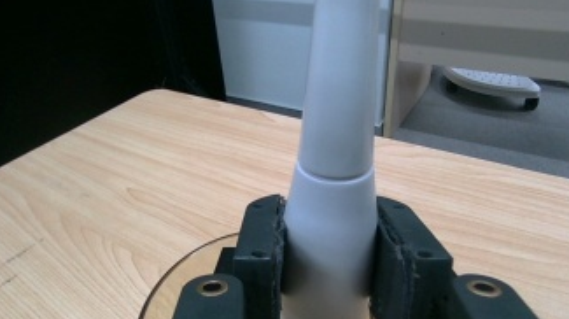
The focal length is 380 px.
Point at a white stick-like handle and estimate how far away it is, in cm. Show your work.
Location: (331, 209)
Edge pixels: (290, 201), (375, 205)
Apparent span = √((375 − 290)² + (205 − 201)²) = 85 px
Actual span ≈ 2.0 cm
Distance from the camera = focal length × actual span / apparent span = 380 × 2.0 / 85 = 8.9 cm
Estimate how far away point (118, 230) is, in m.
0.309
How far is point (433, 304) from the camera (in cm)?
7.5
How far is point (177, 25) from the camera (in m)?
1.266
